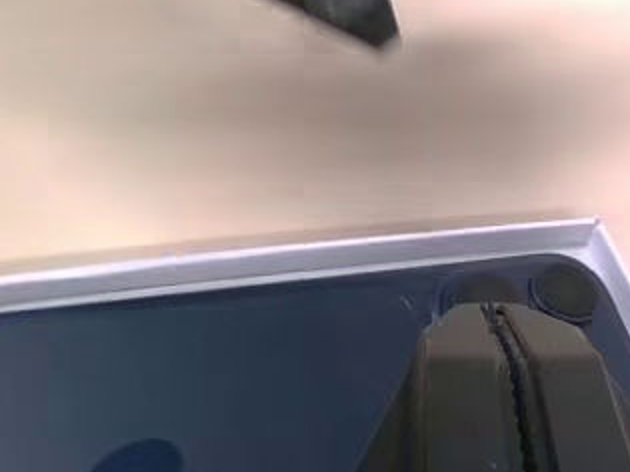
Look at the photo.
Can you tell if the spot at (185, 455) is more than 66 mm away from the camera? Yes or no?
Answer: yes
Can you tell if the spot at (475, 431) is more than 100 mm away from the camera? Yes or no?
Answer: no
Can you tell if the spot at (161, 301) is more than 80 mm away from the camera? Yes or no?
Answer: yes
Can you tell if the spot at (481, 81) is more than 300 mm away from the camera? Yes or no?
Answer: no
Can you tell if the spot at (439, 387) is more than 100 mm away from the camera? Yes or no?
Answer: no
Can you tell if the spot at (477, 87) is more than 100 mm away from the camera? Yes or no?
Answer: yes
